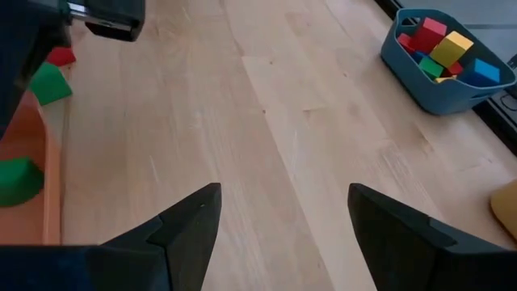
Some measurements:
Can you tell me whether the green half-round block @ (x=22, y=178) or the blue block @ (x=480, y=75) is closer to the gripper's fingertips? the green half-round block
To get to the green half-round block @ (x=22, y=178), must the yellow cube @ (x=455, y=44) move right or left in the picture? left
On screen, relative to the green half-round block @ (x=22, y=178), is the yellow cube @ (x=455, y=44) up or down? up
does moving the yellow cube @ (x=455, y=44) to the green half-round block @ (x=22, y=178) mean bringing it closer to the camera or farther from the camera? closer
